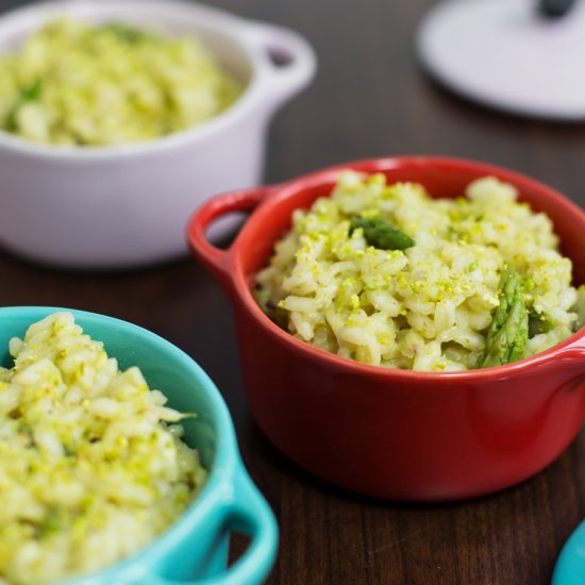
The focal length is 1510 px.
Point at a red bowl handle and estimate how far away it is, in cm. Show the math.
Location: (215, 213)
Opposite edges: (201, 263), (238, 190)
Apparent span = √((238 - 201)² + (263 - 190)²) = 82 px
True span ≈ 2.6 cm
Distance = focal length · true span / apparent span = 1510 · 2.6 / 82 = 47.9 cm
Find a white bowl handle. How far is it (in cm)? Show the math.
Location: (282, 61)
Opposite edges: (268, 23), (293, 96)
Apparent span = √((293 - 268)² + (96 - 23)²) = 77 px
True span ≈ 2.9 cm
Distance = focal length · true span / apparent span = 1510 · 2.9 / 77 = 56.9 cm
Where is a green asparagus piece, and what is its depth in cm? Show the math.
Location: (507, 324)
Opposite edges: (500, 365), (516, 273)
Apparent span = √((516 - 500)² + (365 - 273)²) = 93 px
True span ≈ 2.7 cm
Distance = focal length · true span / apparent span = 1510 · 2.7 / 93 = 43.8 cm
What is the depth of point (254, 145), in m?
0.545
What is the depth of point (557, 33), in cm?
65.8
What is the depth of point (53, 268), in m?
0.539
